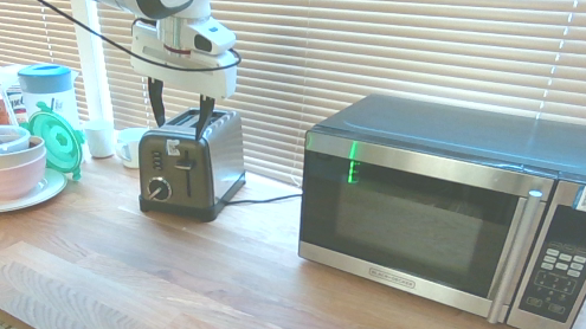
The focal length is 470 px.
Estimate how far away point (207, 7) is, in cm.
73.5
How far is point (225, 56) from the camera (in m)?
0.75
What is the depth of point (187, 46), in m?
0.76
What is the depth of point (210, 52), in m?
0.75
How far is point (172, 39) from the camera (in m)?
0.74
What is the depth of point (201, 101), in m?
0.82
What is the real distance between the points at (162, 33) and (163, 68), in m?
0.07
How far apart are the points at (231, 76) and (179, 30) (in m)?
0.11
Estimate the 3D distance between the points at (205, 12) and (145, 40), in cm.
13.1
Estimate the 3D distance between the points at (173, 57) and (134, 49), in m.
0.08
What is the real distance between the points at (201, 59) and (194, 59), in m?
0.01
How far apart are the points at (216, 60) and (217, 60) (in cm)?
0.2
